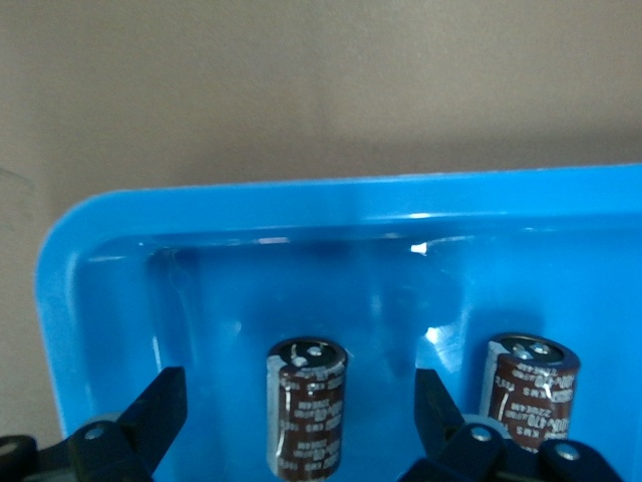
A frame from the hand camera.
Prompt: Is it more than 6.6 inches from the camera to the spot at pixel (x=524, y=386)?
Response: no

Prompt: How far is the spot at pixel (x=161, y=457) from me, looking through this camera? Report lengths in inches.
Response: 5.1

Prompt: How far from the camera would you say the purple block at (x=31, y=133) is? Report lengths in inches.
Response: can't see any purple block

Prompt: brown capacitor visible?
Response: yes

